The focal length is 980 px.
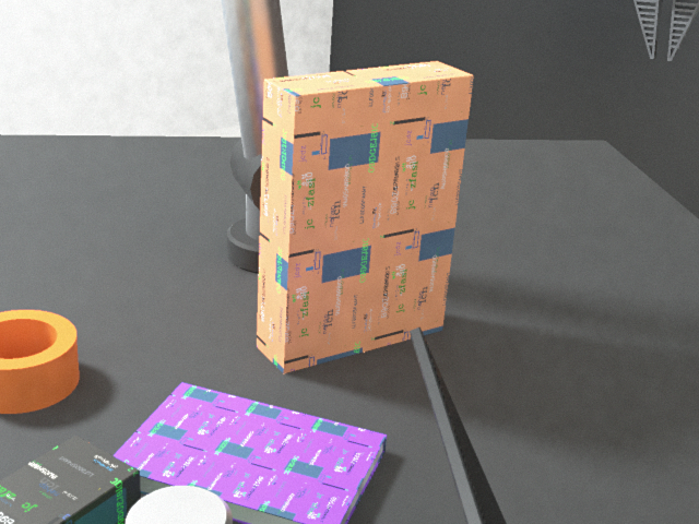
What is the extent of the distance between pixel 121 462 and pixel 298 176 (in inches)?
12.28

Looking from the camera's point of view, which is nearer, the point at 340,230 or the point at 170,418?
the point at 170,418

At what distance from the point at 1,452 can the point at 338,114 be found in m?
0.422

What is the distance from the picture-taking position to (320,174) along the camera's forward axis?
90.9 cm

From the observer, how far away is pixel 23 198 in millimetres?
1348

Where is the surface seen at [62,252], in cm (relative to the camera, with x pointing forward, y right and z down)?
(120.1, -35.6, -1.2)

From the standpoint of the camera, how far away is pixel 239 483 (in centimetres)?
79.7

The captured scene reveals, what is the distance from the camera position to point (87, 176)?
1.437 m

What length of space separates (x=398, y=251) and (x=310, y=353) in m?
0.137

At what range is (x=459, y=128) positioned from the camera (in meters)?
0.980

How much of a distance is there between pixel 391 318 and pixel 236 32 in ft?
1.170

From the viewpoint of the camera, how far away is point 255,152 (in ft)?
3.733

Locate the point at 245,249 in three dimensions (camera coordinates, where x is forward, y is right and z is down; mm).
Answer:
(1173, -126, -15)

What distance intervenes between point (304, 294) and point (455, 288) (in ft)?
0.935

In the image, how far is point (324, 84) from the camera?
899 mm

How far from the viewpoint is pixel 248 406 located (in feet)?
2.941

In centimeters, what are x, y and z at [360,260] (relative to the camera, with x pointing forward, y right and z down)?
(97.9, 1.1, -0.2)

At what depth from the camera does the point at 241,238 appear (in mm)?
1190

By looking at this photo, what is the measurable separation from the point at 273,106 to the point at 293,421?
28.9 cm
